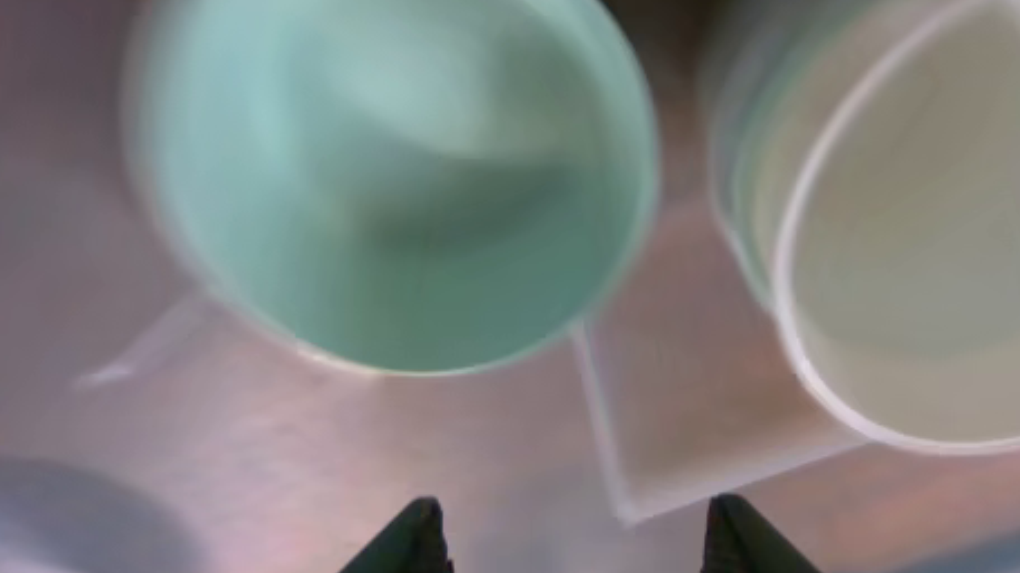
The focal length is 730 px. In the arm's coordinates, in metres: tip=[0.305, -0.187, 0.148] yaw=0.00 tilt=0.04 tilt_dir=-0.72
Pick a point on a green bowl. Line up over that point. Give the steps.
Green bowl: at (390, 117)
Spot straight below the gripper: (569, 161)
Gap right in the image ≈ -0.055 m
Gap up in the image ≈ 0.014 m
Image right, in the arm's axes = (cos(yaw), sin(yaw)) = (cos(0.00), sin(0.00)) = (1.000, 0.000)
Image up, in the arm's axes = (-sin(yaw), cos(yaw)) = (0.000, 1.000)
Move = gap right × image right + gap up × image up = -0.055 × (1.000, 0.000) + 0.014 × (0.000, 1.000) = (-0.055, 0.014) m
Target = tip + move = (0.305, -0.187) + (-0.055, 0.014) = (0.250, -0.173) m
Length of the move = √((-0.055)² + 0.014²) = 0.057 m
Lined up to begin with (within 0.02 m)? 0.057 ≥ 0.02, so no
